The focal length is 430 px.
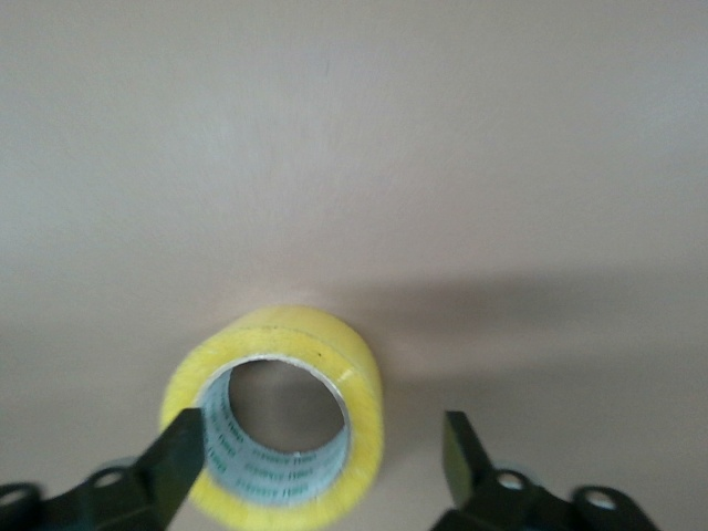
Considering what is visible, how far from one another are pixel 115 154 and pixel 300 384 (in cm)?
18.3

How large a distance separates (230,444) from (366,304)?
0.376 feet

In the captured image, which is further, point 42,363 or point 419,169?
point 42,363

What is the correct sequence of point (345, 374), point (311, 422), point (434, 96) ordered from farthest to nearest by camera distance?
point (311, 422), point (434, 96), point (345, 374)

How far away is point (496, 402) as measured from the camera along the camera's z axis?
0.26 meters

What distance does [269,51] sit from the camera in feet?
0.83

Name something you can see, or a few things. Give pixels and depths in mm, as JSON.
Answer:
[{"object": "tape", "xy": [346, 372], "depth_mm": 197}]

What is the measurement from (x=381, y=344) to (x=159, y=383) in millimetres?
145

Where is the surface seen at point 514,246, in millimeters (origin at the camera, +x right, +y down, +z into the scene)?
(93, -12, 252)

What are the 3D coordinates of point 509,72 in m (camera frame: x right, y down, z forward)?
(0.087, -0.111, 0.243)

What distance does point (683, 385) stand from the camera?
0.808 feet

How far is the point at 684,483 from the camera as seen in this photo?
0.821 ft

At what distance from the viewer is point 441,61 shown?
0.805 feet

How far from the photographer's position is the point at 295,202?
0.851 feet

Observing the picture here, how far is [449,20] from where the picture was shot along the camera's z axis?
9.58 inches

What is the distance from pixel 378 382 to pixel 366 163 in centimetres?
12.9

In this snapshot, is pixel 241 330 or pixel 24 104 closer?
pixel 241 330

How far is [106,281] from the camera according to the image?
27.2 cm
